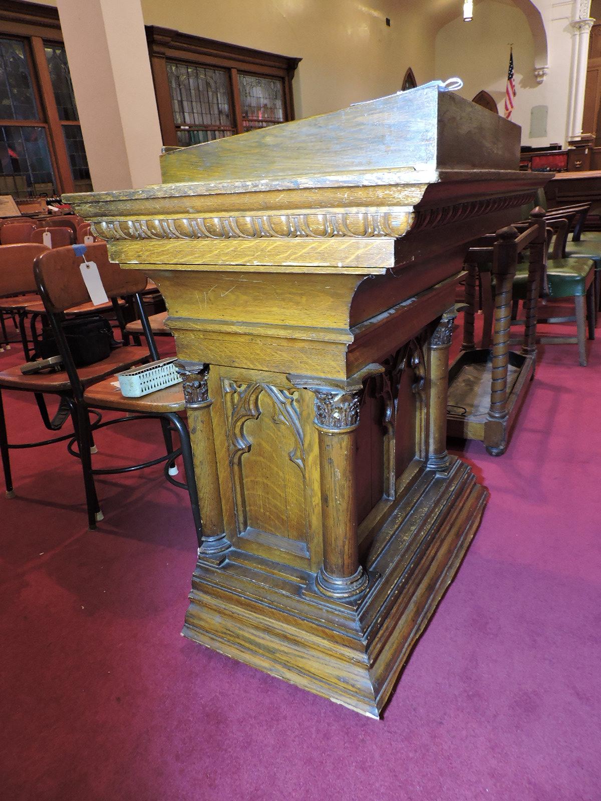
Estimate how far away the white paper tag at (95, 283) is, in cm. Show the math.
Endpoints: (85, 261), (100, 305)
True span ≈ 14.5 cm
Span in pixels = √((100 - 85)² + (305 - 261)²) = 46 px
Focal length ≈ 540 px
Distance = focal length · true span / span in pixels = 540 · 14.5 / 46 = 170.2 cm
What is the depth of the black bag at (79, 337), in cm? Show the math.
Endpoints: (38, 349), (113, 337)
True span ≈ 29.1 cm
Span in pixels = √((113 - 38)² + (349 - 337)²) = 76 px
Distance = focal length · true span / span in pixels = 540 · 29.1 / 76 = 206.8 cm
